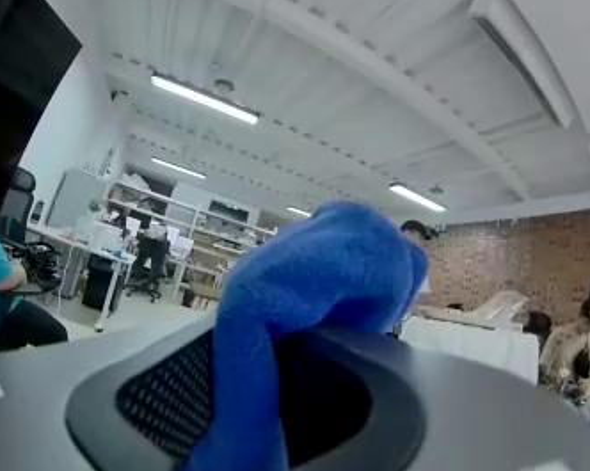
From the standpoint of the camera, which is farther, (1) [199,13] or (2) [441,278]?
(2) [441,278]

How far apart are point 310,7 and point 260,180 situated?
3.366m

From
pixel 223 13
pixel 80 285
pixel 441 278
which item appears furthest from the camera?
pixel 441 278

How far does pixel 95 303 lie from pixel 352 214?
3.569 meters

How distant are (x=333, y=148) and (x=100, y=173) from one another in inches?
137.79

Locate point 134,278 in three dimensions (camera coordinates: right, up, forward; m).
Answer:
(-2.598, -0.789, 3.955)

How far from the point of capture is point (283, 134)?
11.678 ft

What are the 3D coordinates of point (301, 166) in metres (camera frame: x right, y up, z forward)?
(0.125, 1.200, 4.575)

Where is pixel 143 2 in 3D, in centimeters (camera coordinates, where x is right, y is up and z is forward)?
(-130.8, 204.3, 156.6)

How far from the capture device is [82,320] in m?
2.200

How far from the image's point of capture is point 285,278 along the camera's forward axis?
8.5cm

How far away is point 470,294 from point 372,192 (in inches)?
94.38

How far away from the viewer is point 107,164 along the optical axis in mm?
3298

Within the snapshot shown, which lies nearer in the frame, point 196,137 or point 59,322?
point 59,322

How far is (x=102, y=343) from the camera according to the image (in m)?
0.062

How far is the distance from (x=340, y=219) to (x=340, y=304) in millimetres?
30

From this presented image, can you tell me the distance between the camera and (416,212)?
517.6 cm

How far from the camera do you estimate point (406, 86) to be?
6.782 feet

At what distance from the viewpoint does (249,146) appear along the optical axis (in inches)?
167.10

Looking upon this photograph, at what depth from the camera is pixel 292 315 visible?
8.4cm

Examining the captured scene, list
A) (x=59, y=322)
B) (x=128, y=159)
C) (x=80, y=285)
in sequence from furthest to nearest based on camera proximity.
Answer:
(x=128, y=159) → (x=80, y=285) → (x=59, y=322)

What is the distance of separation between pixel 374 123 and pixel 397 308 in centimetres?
326.0

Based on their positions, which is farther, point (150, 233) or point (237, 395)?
point (150, 233)
